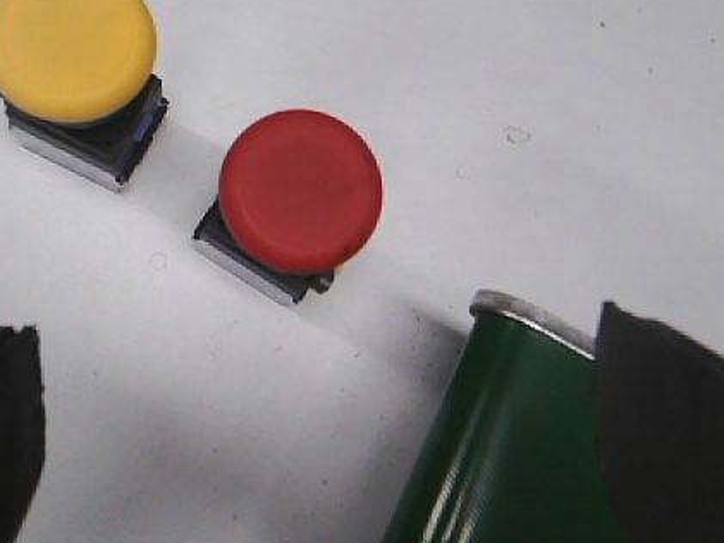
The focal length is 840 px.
How much more depth does the surface at x=341, y=33 have than the surface at x=616, y=540? Measure in centimetres. Reply in plain English. Answer: Close to 7.6 centimetres.
How much more depth does the surface at x=592, y=7 have than the surface at x=312, y=382? Measure in centimetres. Reply in plain English. Answer: Close to 4.2 centimetres.
depth of the surface at x=238, y=117
Measure in centimetres. Reply in plain English. Answer: Somewhere near 26.7 centimetres.
Taking depth into account, what's the distance between the surface at x=427, y=52 and the surface at x=592, y=7? Measure in centimetres. Reply in plain English. Answer: It's about 6.6 centimetres.
What depth does the camera see the surface at x=427, y=52 at? Measure in centimetres. Reply in plain English. Answer: Approximately 28.5 centimetres.
